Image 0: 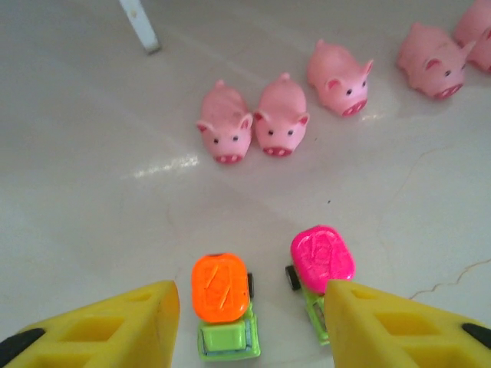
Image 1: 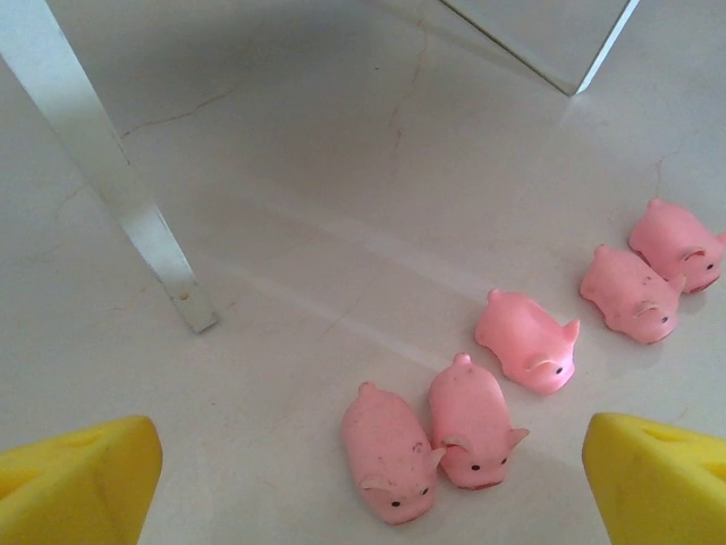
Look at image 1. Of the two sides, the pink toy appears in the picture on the right.
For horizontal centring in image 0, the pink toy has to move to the left.
